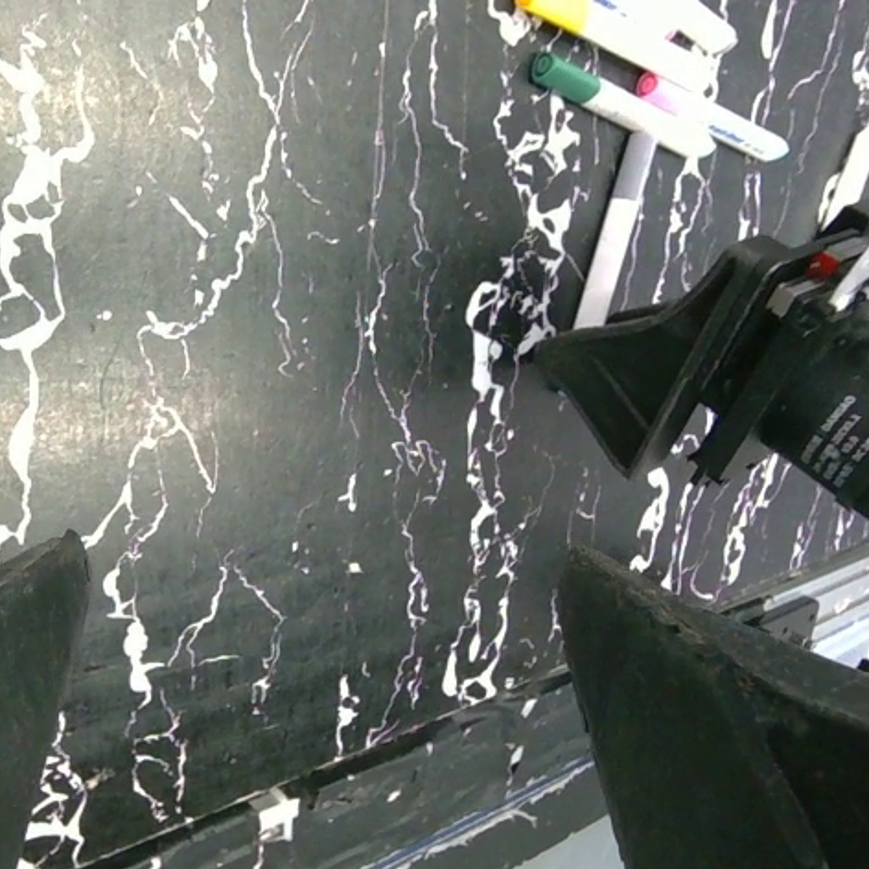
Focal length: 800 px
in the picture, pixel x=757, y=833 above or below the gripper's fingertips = below
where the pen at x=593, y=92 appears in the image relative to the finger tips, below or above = above
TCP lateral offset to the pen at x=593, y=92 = right 10.9 cm
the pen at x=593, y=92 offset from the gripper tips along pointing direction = 24.0 cm
